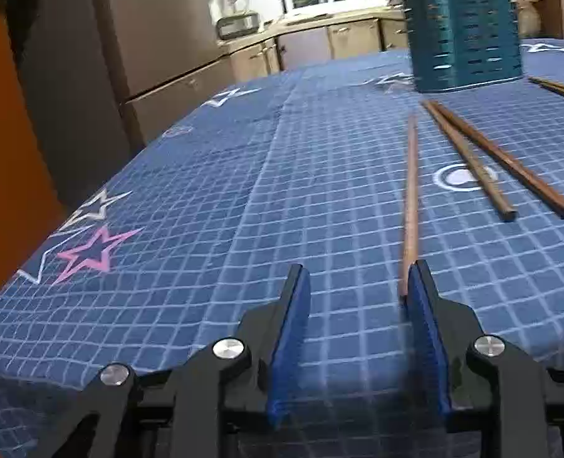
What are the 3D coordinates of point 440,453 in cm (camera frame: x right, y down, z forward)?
(5.5, 8.8, 12.0)

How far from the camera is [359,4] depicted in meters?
2.951

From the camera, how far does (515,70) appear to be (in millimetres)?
358

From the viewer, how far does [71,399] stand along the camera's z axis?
13.7 cm

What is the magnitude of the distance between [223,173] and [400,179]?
14.7 centimetres

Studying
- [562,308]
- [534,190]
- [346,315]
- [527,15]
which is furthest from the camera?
[527,15]

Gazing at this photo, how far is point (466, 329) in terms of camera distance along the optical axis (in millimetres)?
84

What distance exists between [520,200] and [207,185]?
0.715 ft

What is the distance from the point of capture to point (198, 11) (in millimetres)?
1041

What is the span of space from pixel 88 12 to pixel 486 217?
34.15 inches

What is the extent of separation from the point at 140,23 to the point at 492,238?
87.9 cm

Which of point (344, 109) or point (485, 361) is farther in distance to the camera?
point (344, 109)

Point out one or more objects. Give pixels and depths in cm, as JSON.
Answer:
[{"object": "slotted holder", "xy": [459, 27], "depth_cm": 33.4}]

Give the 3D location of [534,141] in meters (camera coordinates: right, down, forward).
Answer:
(0.169, -0.057, 0.214)

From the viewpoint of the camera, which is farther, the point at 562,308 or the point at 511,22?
the point at 511,22

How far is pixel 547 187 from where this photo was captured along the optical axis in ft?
0.519

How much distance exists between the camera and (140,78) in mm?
780

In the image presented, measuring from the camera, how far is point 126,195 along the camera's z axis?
0.327 metres
